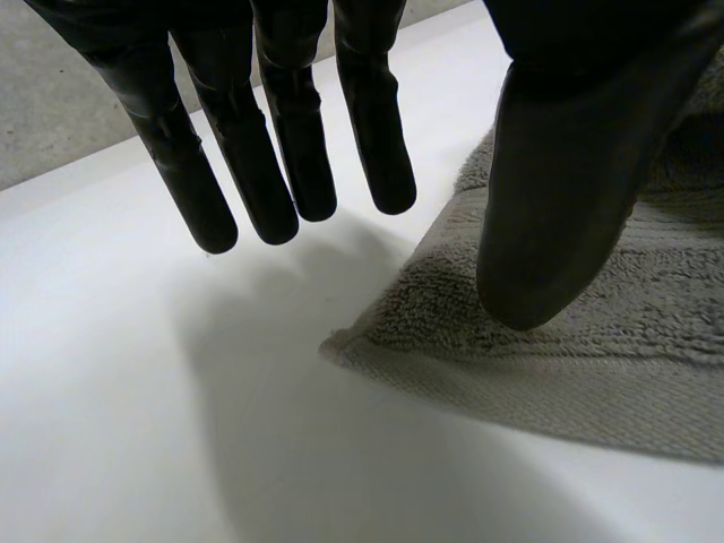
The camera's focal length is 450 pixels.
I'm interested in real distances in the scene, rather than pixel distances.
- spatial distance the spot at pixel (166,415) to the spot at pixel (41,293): 17cm
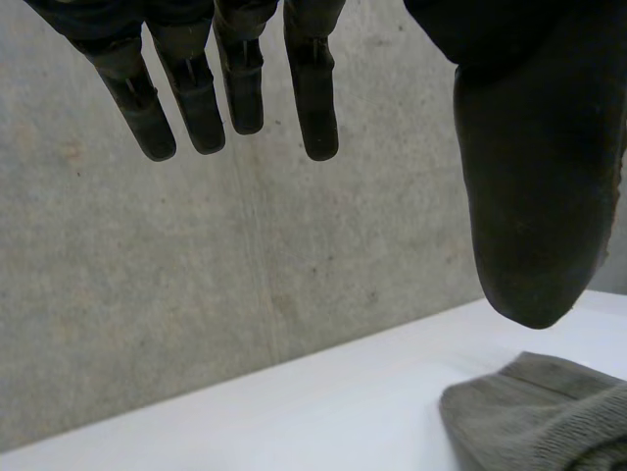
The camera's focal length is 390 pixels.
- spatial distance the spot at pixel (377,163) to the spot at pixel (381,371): 39cm
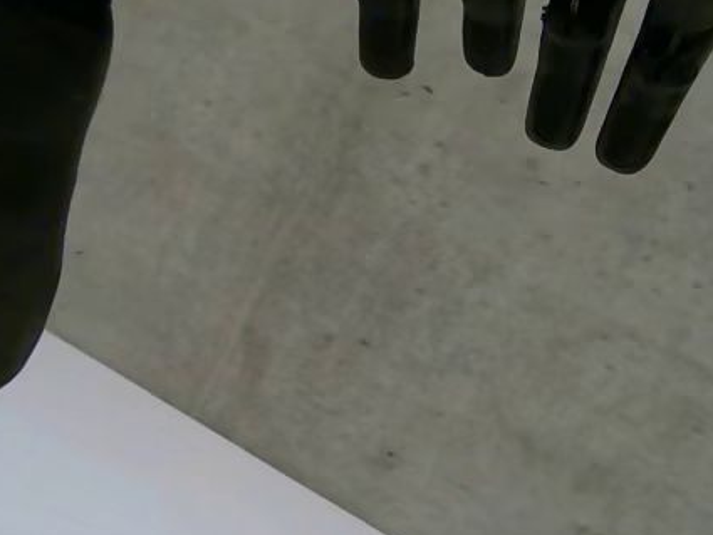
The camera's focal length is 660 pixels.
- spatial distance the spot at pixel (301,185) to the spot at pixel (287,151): 4cm
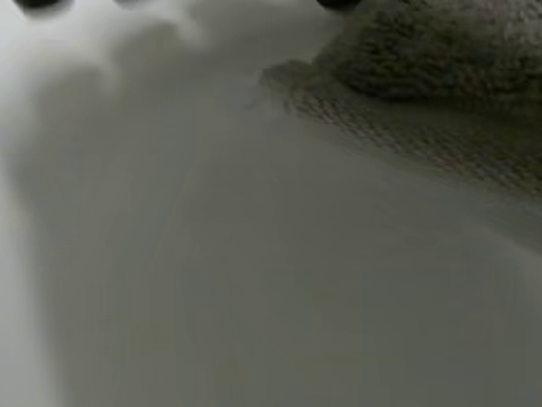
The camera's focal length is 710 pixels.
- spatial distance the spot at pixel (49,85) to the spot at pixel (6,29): 6cm
